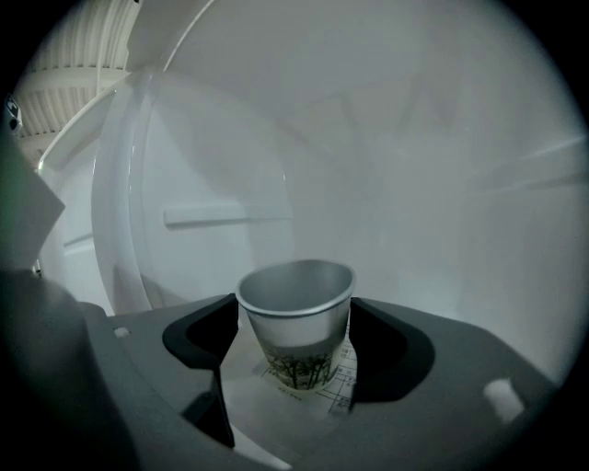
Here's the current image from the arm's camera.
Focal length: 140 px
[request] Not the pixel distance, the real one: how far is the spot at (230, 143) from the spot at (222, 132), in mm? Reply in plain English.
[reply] Straight-line distance, the spot at (230, 143) to the spot at (222, 132): 16 mm.
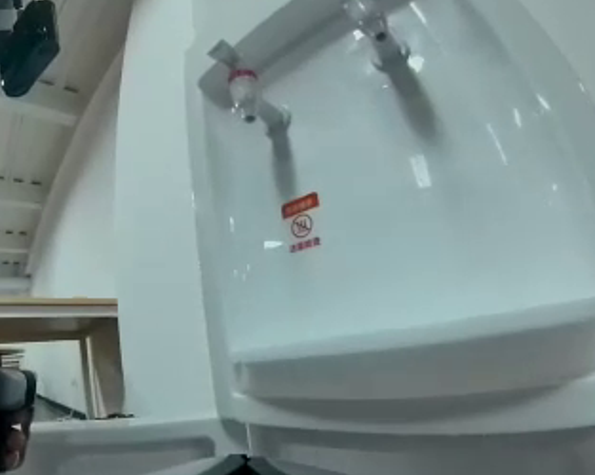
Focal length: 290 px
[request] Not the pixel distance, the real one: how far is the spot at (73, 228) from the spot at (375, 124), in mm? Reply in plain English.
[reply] Straight-line distance, the spot at (73, 228) to the spot at (375, 124): 2649 mm.
